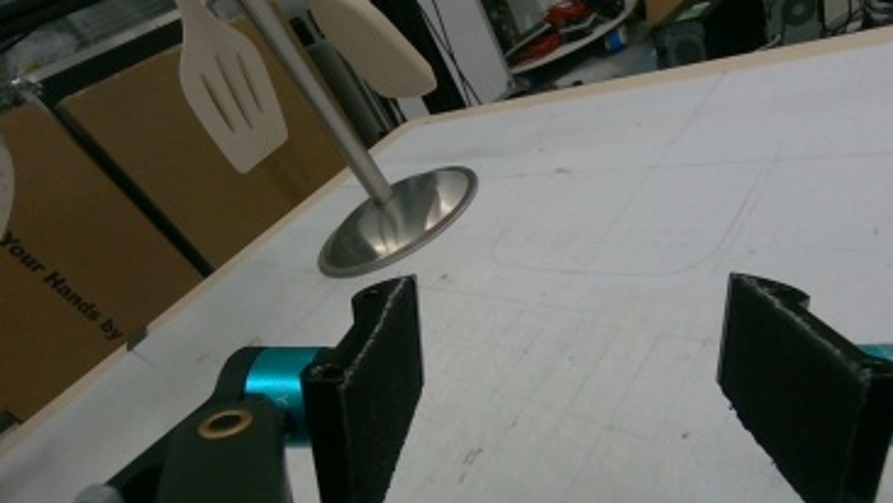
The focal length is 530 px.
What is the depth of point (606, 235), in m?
0.29
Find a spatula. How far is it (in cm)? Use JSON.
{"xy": [225, 76], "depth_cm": 38.0}
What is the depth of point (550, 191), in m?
0.36
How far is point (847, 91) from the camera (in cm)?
30.1
